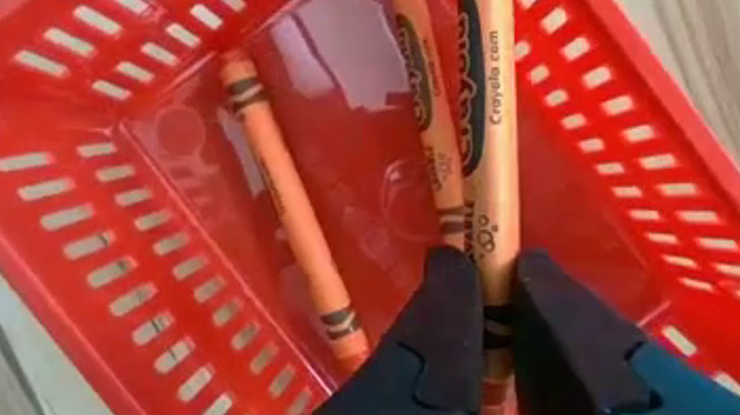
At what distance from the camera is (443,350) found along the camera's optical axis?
71 millimetres

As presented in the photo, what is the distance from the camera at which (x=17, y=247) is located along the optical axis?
0.12m

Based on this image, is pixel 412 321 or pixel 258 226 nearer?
pixel 412 321

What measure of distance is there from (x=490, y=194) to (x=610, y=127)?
56mm

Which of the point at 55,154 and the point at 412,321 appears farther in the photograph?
the point at 55,154

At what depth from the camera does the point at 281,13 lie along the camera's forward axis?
171mm

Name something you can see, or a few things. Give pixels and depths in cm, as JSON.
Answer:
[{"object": "red basket", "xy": [93, 241], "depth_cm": 14.4}]

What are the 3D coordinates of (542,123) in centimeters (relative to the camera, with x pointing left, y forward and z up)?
(-4.4, 16.7, 2.1)

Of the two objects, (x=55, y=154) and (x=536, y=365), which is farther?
(x=55, y=154)

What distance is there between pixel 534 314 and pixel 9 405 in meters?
0.16

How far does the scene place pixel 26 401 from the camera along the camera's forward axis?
188 millimetres

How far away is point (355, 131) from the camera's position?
0.17 m

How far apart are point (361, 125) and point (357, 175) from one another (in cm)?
1.3

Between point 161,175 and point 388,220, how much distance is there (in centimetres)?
5.8

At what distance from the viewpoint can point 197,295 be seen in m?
0.16

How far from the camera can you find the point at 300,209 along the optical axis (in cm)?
17.0

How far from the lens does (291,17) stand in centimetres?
17.1

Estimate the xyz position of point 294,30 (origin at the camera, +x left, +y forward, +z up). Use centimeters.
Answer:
(1.9, 17.2, 4.5)
